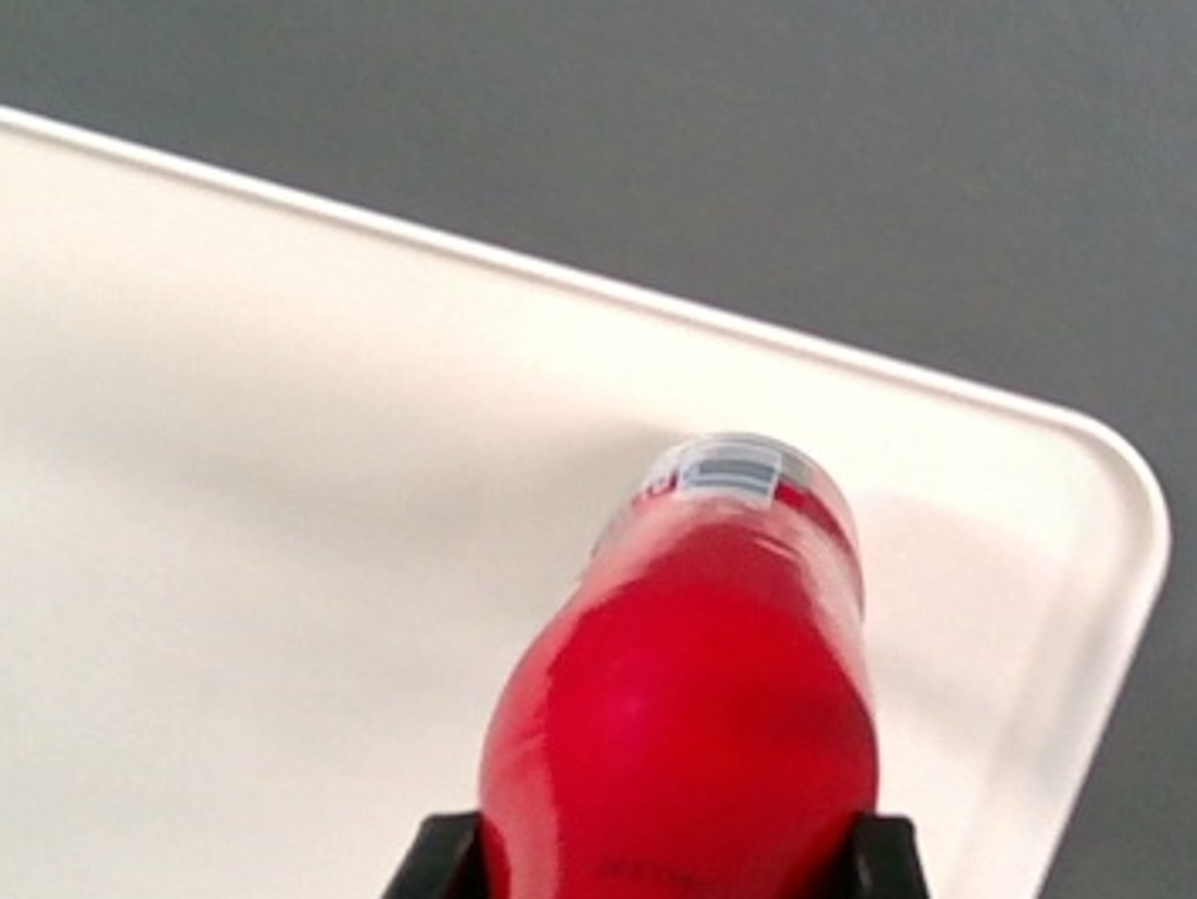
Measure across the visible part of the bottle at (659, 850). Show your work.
Physical span ≈ 3.8 cm
Edge pixels: (481, 817), (836, 884)
Span in pixels = √((836 − 481)² + (884 − 817)²) = 361 px
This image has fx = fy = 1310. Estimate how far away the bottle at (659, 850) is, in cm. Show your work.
Depth = focal length × physical span ÷ span in pixels = 1310 × 3.8 ÷ 361 = 13.8 cm
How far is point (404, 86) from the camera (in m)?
0.309
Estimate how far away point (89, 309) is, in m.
0.321
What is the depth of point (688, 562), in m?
0.170
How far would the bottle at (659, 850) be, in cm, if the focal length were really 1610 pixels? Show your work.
Depth = focal length × physical span ÷ span in pixels = 1610 × 3.8 ÷ 361 = 16.9 cm
